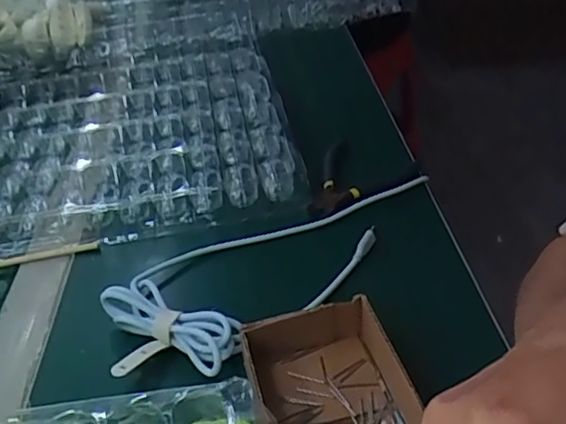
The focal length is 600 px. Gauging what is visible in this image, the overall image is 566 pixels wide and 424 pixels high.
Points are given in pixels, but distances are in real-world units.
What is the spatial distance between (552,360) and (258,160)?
15.56 inches

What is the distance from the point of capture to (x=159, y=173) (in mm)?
556

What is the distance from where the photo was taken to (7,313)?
42.3 centimetres

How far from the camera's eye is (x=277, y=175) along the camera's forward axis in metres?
0.532

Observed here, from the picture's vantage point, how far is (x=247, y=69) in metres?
0.748

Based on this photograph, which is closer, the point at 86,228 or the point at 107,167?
the point at 86,228

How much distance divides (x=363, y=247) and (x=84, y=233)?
226mm

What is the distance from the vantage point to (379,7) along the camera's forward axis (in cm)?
80.2

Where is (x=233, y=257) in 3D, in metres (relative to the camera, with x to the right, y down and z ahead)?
(-0.039, 0.036, 0.468)

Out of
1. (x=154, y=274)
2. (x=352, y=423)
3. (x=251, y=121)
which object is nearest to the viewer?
(x=352, y=423)

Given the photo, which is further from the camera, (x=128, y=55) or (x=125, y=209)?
(x=128, y=55)

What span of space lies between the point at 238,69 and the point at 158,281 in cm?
38.0

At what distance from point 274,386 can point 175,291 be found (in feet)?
0.417

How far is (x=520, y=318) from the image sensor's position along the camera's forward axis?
32.4 cm

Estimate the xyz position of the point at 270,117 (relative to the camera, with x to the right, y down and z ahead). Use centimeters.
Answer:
(-1.3, -10.0, 63.2)

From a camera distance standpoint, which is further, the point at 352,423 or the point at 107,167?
the point at 107,167

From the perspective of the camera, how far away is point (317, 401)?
1.128ft

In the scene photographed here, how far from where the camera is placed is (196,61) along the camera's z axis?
745 millimetres

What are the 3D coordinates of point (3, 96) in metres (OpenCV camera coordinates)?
(-0.335, -0.138, 0.715)

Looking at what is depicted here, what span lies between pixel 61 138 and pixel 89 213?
0.161m

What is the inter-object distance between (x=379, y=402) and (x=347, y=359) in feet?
0.117

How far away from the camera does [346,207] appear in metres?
0.497

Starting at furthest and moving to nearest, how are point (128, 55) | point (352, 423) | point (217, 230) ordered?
point (128, 55) > point (217, 230) > point (352, 423)
